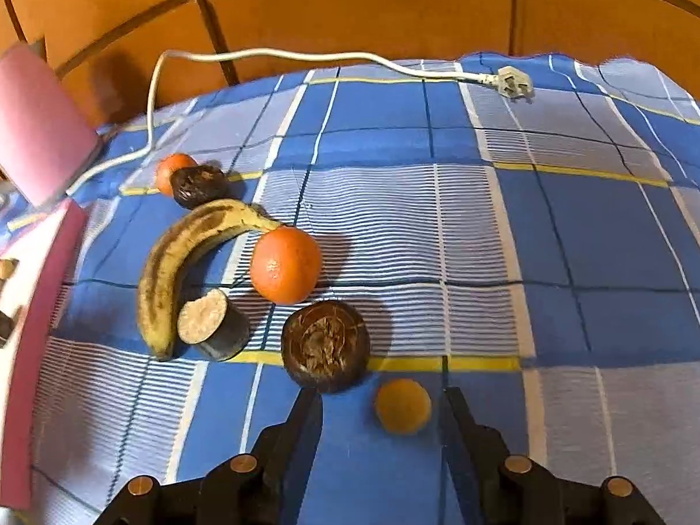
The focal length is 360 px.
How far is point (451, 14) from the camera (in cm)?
31.9
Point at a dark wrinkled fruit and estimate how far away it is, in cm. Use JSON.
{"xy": [200, 184], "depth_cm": 23.0}
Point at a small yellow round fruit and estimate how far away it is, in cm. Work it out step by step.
Location: (401, 404)
Edge pixels: (375, 406), (431, 406)
Size in pixels = 431 - 375 = 56 px
Real size ≈ 2.3 cm
Distance from the camera = focal length * real size / size in pixels = 360 * 2.3 / 56 = 14.8 cm
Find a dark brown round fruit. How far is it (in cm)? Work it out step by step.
Location: (324, 340)
Edge pixels: (325, 300), (325, 392)
Size in pixels = 392 - 300 = 92 px
Real size ≈ 4.2 cm
Distance from the camera = focal length * real size / size in pixels = 360 * 4.2 / 92 = 16.4 cm
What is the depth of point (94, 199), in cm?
28.7
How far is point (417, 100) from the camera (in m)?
0.302
